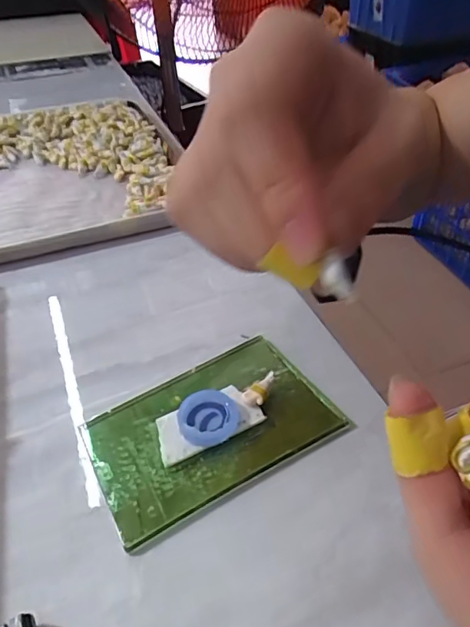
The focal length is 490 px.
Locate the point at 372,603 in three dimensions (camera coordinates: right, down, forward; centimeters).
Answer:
(4.7, 10.0, 16.0)

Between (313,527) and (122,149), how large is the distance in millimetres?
352

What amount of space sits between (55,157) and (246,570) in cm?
37.8

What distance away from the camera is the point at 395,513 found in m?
0.183

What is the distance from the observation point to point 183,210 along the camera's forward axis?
153mm

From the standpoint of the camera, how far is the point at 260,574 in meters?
0.172

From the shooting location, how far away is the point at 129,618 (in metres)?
0.163

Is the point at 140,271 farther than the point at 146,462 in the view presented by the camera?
Yes

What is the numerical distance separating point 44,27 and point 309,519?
3.068ft

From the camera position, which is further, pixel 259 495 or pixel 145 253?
pixel 145 253

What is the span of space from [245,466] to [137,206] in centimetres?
21.6

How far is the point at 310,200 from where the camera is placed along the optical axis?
123 millimetres

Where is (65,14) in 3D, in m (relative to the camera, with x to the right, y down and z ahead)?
(-0.277, -0.489, 0.845)

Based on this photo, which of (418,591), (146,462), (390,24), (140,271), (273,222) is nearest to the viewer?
(273,222)

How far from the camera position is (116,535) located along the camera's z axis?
184 millimetres

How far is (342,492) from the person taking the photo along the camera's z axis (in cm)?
19.3

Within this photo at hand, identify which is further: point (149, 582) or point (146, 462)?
point (146, 462)

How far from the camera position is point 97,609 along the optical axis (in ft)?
0.543

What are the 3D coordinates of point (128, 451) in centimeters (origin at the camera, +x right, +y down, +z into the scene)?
(-4.6, 6.0, 20.9)

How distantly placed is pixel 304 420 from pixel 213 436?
43 mm

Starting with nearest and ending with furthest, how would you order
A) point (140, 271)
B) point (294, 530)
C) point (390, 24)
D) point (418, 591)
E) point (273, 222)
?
point (273, 222) < point (418, 591) < point (294, 530) < point (140, 271) < point (390, 24)

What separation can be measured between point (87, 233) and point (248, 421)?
18.6 cm

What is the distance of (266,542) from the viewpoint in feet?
0.592
